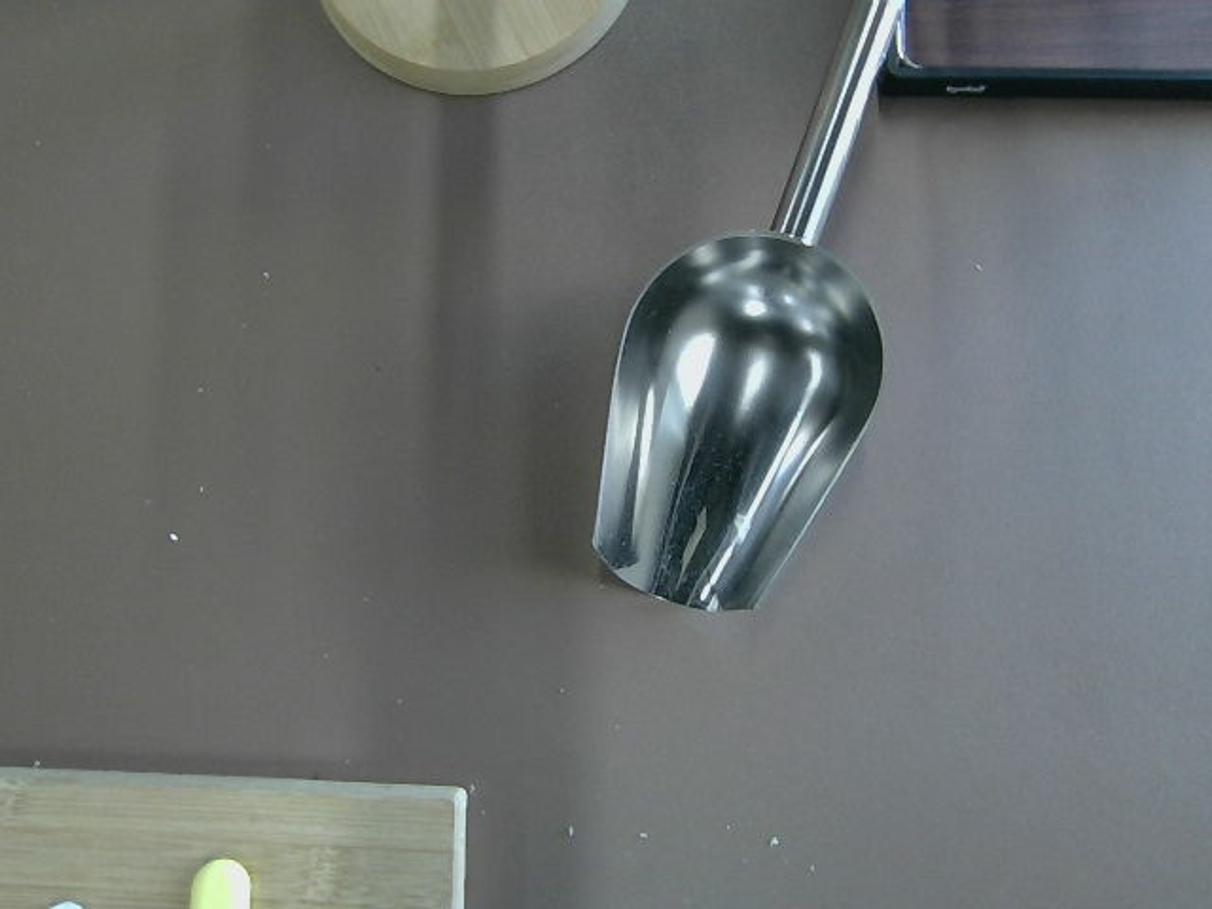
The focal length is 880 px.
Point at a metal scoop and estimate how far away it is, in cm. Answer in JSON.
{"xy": [750, 355], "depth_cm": 34.1}
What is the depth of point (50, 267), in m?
0.387
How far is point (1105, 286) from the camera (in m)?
0.360
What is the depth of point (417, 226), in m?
0.379
